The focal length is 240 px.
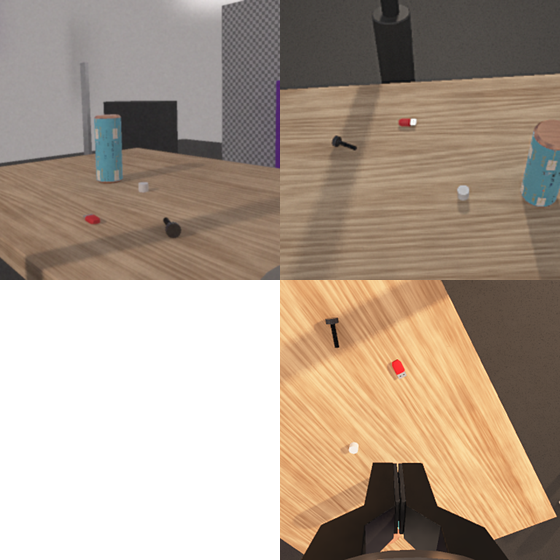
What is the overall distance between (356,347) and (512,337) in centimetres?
86.3

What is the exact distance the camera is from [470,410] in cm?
46.0

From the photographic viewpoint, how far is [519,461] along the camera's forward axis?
53.8 centimetres

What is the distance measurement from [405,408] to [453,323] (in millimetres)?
161

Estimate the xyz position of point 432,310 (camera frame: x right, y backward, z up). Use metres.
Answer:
(0.016, -0.362, 0.163)

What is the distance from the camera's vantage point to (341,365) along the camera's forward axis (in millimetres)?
381

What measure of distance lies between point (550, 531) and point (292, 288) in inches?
80.10

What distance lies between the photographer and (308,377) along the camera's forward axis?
381 millimetres

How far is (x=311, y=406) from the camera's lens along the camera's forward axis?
40.9cm

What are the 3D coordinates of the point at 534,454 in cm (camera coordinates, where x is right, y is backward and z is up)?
(60.6, -140.4, -18.7)

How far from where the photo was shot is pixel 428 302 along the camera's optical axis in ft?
1.166

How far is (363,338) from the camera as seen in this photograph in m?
0.365

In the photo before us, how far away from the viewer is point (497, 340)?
1053 millimetres

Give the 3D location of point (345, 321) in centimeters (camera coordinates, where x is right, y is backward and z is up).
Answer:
(-11.3, -34.9, 15.0)

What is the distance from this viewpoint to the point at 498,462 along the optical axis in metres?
0.535
